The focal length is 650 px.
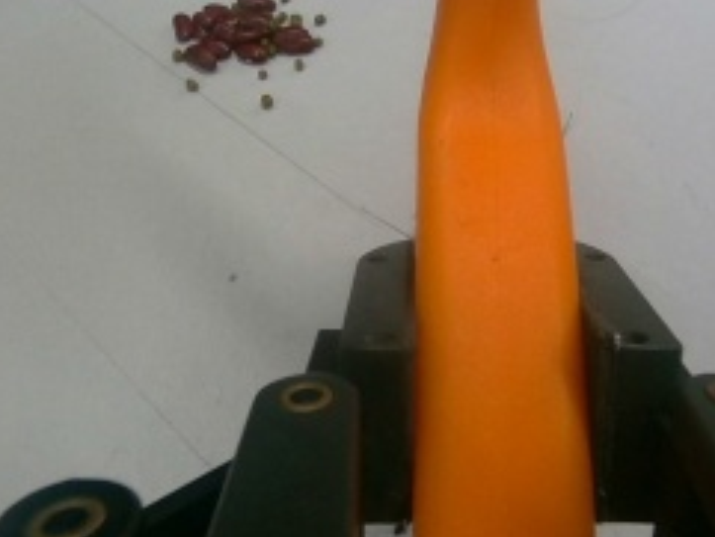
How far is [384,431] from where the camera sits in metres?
0.08

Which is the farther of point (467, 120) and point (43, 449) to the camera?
point (43, 449)

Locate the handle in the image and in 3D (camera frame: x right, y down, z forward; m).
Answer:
(493, 126), at (0.022, -0.023, 0.100)

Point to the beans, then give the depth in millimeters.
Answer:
[241,28], 281 millimeters

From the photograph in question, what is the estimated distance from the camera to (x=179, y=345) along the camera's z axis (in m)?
0.21

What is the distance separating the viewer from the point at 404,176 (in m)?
0.24

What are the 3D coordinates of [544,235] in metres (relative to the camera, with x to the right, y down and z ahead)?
(0.026, -0.005, 0.089)

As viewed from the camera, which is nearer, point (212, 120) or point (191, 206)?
point (191, 206)

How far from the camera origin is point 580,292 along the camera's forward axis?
8.7 cm

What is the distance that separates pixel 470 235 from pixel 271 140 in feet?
0.58

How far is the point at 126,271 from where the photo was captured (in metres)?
0.23

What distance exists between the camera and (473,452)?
7.7cm

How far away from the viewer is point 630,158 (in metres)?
0.23

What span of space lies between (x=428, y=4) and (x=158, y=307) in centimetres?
17.8

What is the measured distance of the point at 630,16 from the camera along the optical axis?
27.4 cm

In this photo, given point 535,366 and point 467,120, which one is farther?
point 467,120

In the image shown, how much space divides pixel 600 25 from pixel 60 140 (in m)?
0.23

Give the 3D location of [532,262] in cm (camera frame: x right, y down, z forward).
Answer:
(2.4, -0.1, 8.7)
